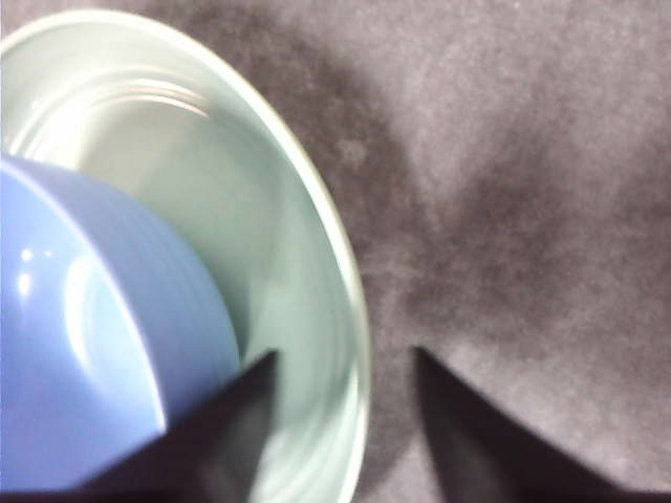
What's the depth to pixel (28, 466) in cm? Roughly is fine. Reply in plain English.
Approximately 14 cm.
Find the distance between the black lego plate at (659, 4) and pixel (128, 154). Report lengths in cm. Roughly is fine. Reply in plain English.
No black lego plate in view, so I can't say.
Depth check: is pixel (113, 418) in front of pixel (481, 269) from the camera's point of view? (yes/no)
No.
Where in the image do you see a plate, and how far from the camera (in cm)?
(283, 241), 13 cm
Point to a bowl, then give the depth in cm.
(83, 315), 15 cm
